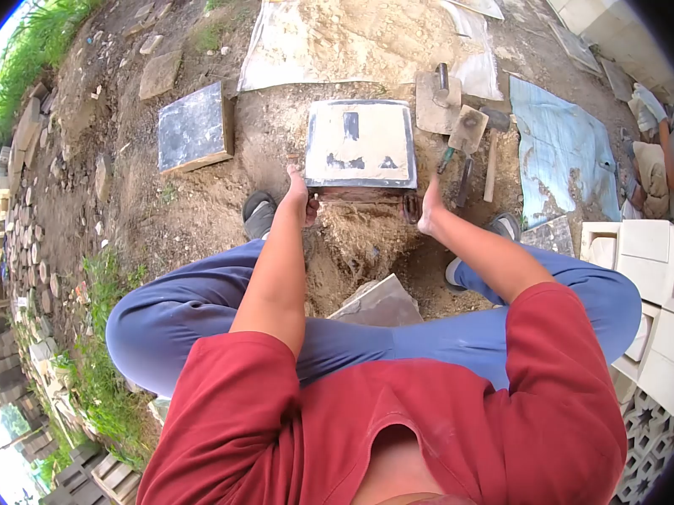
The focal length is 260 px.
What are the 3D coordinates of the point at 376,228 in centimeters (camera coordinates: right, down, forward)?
(10.3, -6.4, 67.5)

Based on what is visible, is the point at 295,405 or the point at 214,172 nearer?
the point at 295,405

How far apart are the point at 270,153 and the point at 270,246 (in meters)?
0.457

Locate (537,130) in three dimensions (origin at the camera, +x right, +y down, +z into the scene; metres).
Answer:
(0.684, -0.420, 0.611)

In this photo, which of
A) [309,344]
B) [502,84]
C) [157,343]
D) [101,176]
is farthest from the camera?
[101,176]

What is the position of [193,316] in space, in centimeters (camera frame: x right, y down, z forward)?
(-17.6, 7.8, 27.7)

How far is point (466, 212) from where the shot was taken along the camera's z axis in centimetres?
67.2

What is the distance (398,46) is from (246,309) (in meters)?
0.879

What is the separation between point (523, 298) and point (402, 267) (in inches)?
18.48

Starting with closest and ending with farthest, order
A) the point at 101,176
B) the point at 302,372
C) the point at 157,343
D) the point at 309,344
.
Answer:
the point at 157,343, the point at 302,372, the point at 309,344, the point at 101,176

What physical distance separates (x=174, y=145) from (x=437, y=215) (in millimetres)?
751

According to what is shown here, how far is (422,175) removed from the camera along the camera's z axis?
0.660 metres

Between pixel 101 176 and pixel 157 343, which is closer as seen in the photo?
pixel 157 343

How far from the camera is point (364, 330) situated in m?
0.431

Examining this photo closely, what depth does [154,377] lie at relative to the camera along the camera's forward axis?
8.93 inches

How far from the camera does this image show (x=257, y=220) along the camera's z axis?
0.703 metres

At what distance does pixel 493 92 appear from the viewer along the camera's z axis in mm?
615

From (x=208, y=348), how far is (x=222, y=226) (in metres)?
0.615

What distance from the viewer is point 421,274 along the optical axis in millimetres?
704

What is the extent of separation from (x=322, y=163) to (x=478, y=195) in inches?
17.98

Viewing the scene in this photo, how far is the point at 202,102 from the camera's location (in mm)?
612

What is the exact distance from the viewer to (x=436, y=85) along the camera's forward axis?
0.633 metres

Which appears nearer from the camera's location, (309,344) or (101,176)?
(309,344)
